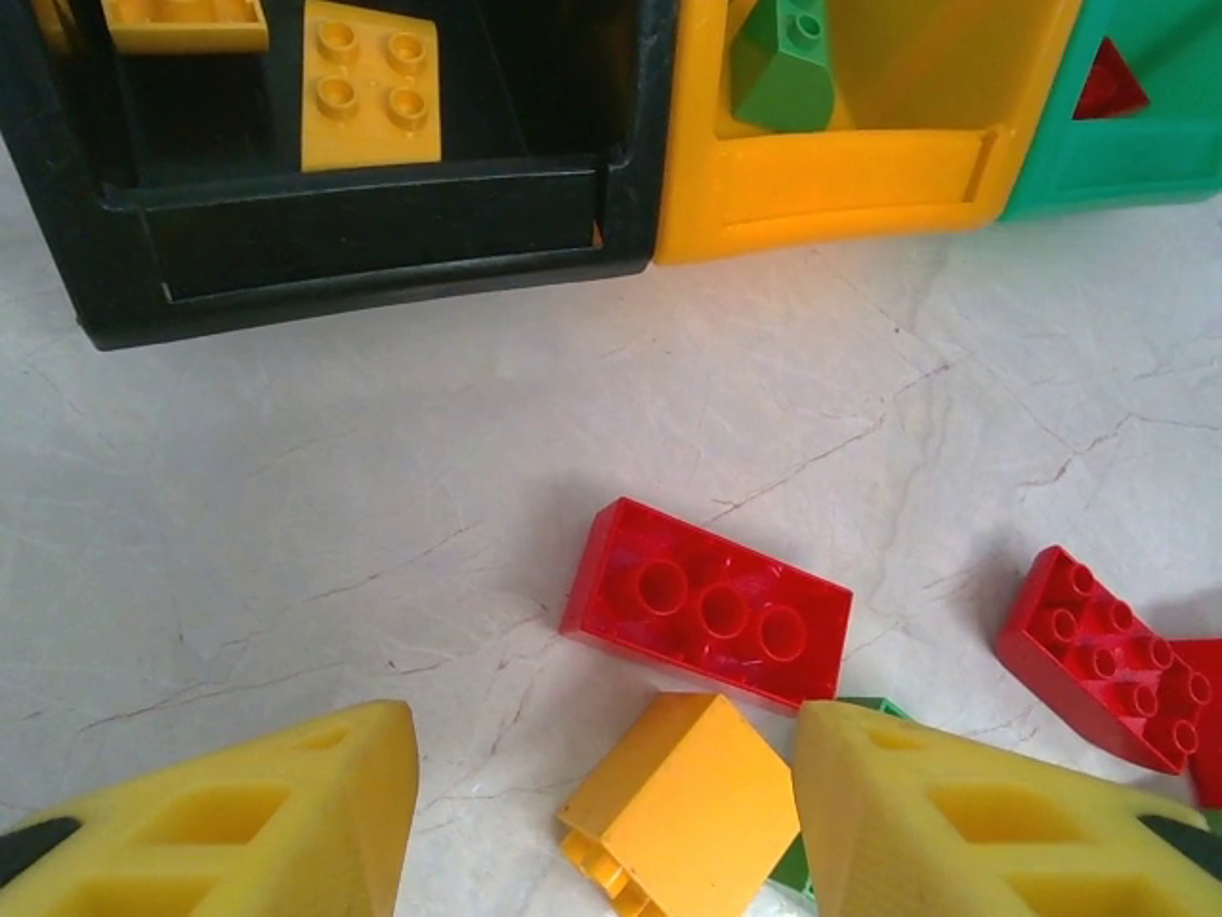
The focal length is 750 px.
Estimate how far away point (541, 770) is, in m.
0.170
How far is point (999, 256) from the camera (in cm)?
26.9
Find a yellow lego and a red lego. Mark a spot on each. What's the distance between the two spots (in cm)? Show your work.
Yellow lego: at (680, 822), depth ≈ 14.6 cm
Red lego: at (673, 593), depth ≈ 17.1 cm
Difference in the image plane ≈ 4.1 cm
Depth difference = 17.1 - 14.6 = 2.5 cm
Total distance = √(difference in the image plane² + depth difference²) = √(4.1² + 2.5²) = 4.8 cm
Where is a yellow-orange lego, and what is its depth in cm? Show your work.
Location: (371, 90)
Opposite edges: (304, 85), (438, 85)
Size in pixels = 438 - 304 = 134 px
Real size ≈ 3.1 cm
Distance from the camera = focal length · real size / size in pixels = 750 · 3.1 / 134 = 17.4 cm
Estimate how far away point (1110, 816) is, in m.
0.062
